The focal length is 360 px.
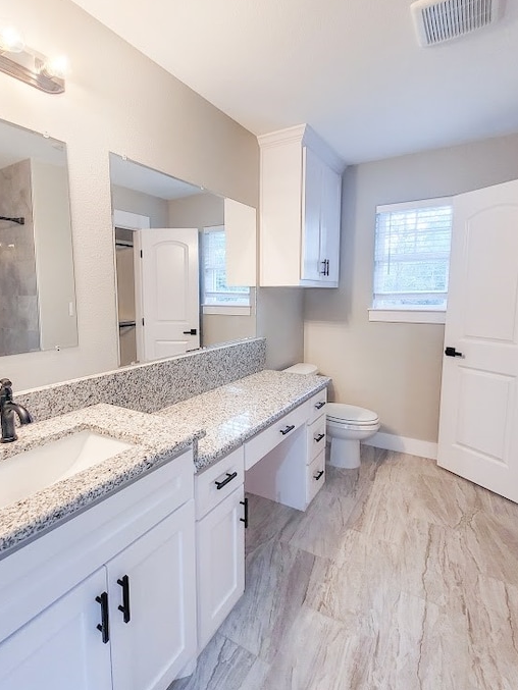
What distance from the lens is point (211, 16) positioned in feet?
4.33

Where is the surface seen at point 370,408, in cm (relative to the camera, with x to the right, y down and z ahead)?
(94, 53, 312)

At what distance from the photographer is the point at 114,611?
942 millimetres

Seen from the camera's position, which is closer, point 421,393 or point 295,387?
point 295,387

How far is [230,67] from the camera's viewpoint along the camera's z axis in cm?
162

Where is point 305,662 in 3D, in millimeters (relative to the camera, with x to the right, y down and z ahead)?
(166, 1154, 1374)

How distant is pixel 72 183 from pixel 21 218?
247mm

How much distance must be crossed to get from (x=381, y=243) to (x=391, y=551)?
2.17 meters

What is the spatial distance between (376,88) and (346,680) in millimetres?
2553

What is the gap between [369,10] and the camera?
1.31 m

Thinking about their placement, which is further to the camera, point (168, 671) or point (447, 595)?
point (447, 595)

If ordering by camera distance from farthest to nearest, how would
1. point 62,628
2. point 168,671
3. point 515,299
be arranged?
point 515,299
point 168,671
point 62,628

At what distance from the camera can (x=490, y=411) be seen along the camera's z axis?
8.03 feet

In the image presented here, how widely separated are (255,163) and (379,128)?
82 centimetres

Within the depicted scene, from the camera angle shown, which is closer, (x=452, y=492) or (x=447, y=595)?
(x=447, y=595)

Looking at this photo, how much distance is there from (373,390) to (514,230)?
1.51 meters

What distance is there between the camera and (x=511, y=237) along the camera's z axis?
2245 mm

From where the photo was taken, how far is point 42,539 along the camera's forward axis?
0.74 metres

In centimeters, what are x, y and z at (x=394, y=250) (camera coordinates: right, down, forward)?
(108, -77, 289)

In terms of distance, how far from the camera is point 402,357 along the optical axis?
116 inches

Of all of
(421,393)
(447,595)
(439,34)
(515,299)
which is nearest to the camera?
(439,34)

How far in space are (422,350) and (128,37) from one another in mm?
2657

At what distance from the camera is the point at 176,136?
5.64ft
